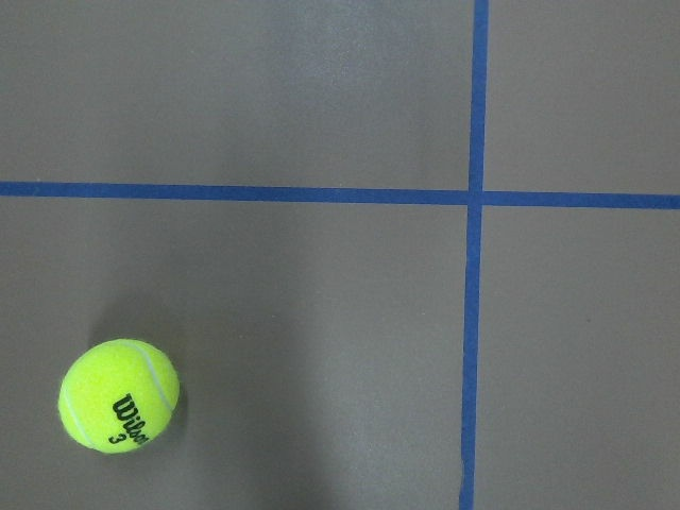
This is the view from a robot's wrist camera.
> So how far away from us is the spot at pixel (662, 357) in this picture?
34 cm
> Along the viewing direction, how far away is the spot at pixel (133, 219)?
34 cm
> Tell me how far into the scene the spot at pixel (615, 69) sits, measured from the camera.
34 cm
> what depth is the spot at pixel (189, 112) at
34 cm
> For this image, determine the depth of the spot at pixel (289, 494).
35 cm
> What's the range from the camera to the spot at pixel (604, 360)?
34 cm
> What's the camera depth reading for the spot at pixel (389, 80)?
34 cm
